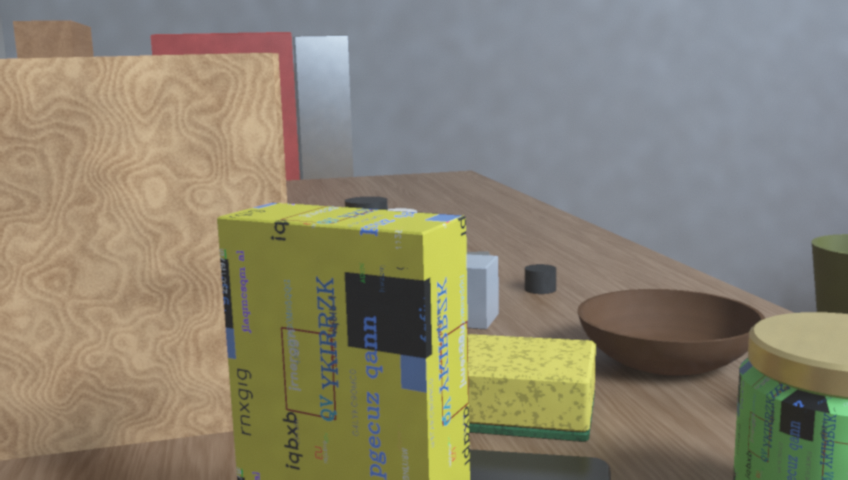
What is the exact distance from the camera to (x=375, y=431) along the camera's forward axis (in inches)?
13.20

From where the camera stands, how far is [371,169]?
13.637ft

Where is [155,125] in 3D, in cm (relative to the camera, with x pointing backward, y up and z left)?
(-48.7, 6.6, 15.5)

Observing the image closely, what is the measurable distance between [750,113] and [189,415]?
3.534 metres

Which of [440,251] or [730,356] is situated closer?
[440,251]

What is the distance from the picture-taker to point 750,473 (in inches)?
15.16

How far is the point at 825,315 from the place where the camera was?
413 mm

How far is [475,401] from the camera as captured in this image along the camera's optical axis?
20.34 inches

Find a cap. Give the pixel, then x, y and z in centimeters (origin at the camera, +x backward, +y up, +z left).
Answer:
[540, 279], at (-82.0, -3.8, -11.3)

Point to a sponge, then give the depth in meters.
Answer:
[531,387], 0.506 meters

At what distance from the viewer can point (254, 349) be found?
1.169 feet

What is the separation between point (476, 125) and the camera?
3968 millimetres

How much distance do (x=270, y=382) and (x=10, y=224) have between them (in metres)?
0.220

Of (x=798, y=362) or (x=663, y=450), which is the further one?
(x=663, y=450)

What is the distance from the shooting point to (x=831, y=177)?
3.598m

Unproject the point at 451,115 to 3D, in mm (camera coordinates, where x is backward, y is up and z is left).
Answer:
(-3991, 589, -130)

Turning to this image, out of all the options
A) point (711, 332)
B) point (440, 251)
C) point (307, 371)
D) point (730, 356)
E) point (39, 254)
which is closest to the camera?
point (440, 251)

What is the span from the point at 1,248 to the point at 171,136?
114 mm

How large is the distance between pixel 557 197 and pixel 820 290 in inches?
131.79
